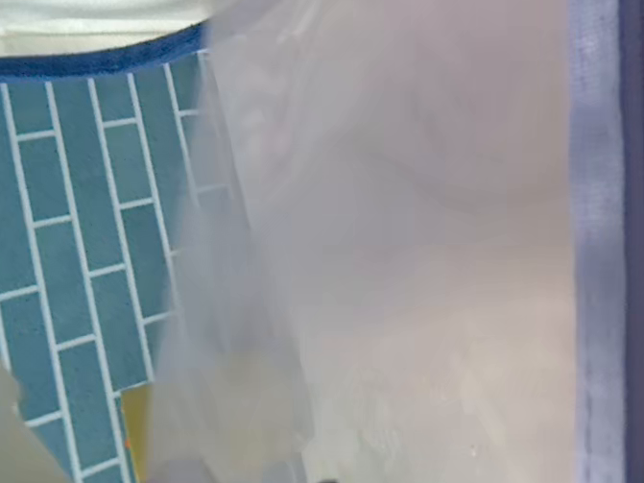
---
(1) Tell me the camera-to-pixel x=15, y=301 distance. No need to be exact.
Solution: About 79 cm
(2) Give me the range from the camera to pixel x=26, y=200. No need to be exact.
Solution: About 80 cm
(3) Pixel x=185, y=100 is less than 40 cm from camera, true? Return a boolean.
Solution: False
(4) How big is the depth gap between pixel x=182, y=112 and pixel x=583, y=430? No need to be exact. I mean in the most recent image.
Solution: About 75 cm
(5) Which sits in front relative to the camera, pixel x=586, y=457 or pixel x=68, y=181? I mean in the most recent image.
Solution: Pixel x=586, y=457
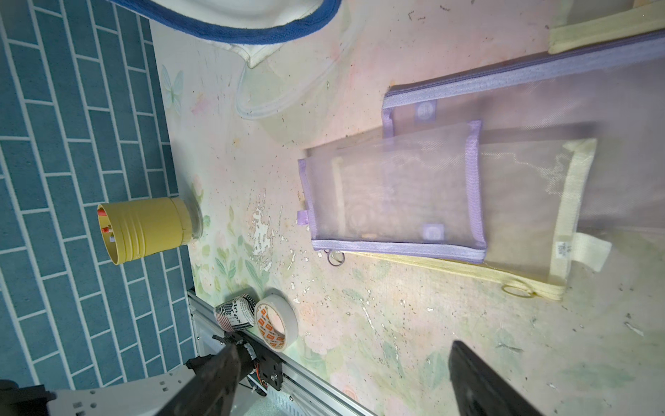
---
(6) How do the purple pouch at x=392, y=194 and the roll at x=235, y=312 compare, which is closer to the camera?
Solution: The purple pouch
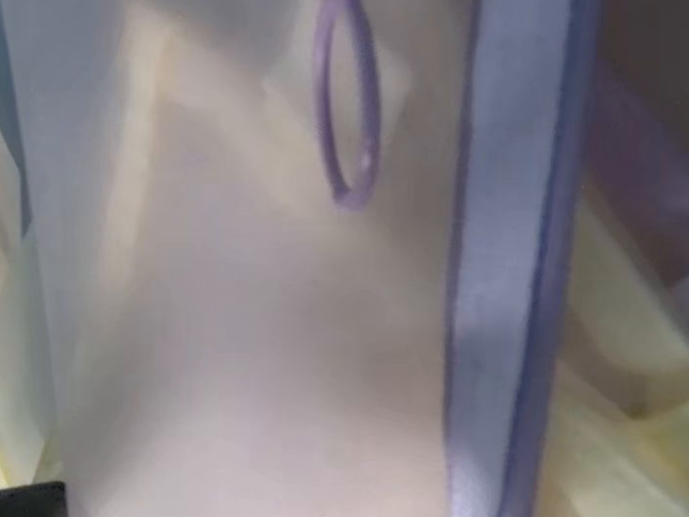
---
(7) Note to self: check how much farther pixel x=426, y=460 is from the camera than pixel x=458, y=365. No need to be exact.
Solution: About 3 cm
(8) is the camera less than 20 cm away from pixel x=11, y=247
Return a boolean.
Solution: False
